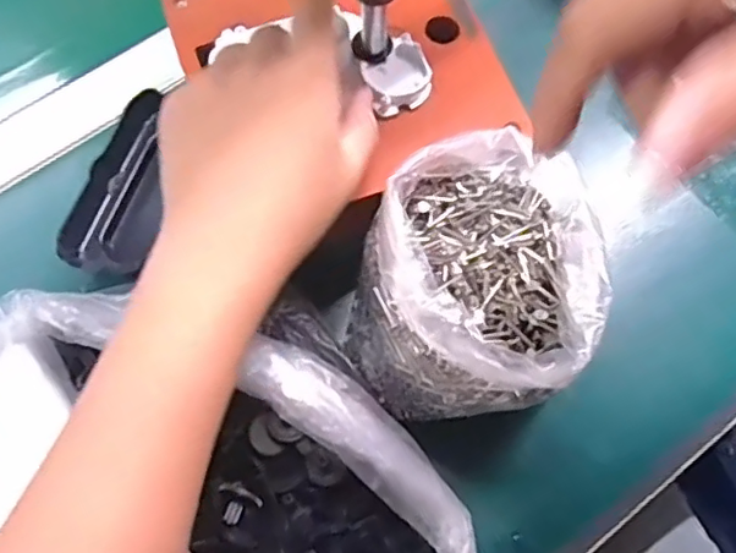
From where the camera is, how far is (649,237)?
400 millimetres

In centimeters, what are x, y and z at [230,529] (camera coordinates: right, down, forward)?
(-6.0, 11.1, 30.6)

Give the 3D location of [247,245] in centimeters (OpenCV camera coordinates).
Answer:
(-4.3, -1.1, 24.9)

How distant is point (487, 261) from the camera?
29.6 centimetres

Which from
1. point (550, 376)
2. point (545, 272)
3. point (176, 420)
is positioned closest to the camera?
point (176, 420)

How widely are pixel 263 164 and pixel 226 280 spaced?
0.04 metres

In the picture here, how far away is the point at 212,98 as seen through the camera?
0.26 metres

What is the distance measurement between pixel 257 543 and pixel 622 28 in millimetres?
251

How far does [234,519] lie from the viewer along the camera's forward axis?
307 mm

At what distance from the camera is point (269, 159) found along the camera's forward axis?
254 millimetres

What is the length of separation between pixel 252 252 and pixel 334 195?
44 mm

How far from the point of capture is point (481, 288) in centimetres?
29.2

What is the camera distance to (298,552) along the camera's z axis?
30.8cm

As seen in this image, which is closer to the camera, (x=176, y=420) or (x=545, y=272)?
(x=176, y=420)

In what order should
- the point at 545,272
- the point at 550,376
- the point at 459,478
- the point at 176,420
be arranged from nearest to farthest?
the point at 176,420 → the point at 550,376 → the point at 545,272 → the point at 459,478

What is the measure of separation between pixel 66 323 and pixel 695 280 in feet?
1.07

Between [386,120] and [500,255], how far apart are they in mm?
91

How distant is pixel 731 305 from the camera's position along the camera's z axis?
0.38 metres

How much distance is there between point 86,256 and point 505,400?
0.24m

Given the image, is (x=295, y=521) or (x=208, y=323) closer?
(x=208, y=323)

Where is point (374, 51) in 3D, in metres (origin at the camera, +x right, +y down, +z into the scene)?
(0.003, -0.111, 0.345)

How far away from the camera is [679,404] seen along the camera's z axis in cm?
37.2

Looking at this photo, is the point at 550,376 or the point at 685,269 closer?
the point at 550,376
